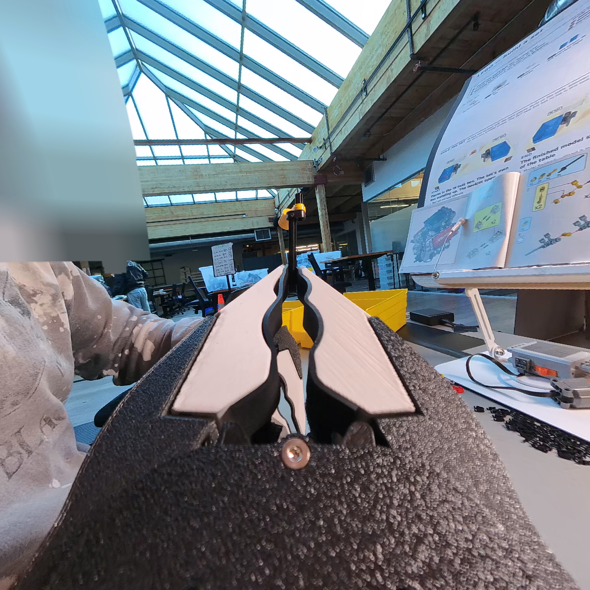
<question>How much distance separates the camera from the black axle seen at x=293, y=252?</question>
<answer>around 0.14m</answer>
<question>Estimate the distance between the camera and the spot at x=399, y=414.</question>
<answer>around 0.06m</answer>
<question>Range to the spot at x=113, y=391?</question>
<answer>around 2.29m</answer>
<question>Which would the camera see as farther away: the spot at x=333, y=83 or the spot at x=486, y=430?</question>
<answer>the spot at x=333, y=83</answer>
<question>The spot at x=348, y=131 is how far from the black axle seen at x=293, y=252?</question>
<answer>around 5.38m</answer>
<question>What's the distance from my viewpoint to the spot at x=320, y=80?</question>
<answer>around 4.55m</answer>
